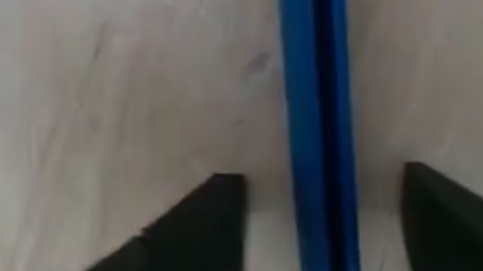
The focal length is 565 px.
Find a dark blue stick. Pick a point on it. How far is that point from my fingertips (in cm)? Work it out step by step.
Where the fingertips would meet: at (320, 184), depth: about 11.0 cm
Dark blue stick: at (313, 65), depth: about 8.8 cm
Forward = object depth - fingertip depth = 8.8 - 11.0 = -2.2 cm
Right of the fingertips: about -0.3 cm
Down from the fingertips: about -2.2 cm
Distance = sqrt(forward^2 + right^2 + down^2) = sqrt((-2.2)^2 + (-0.3)^2 + (-2.2)^2) = 3.1 cm
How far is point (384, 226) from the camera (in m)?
0.10
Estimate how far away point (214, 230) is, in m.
0.08
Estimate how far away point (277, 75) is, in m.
0.09
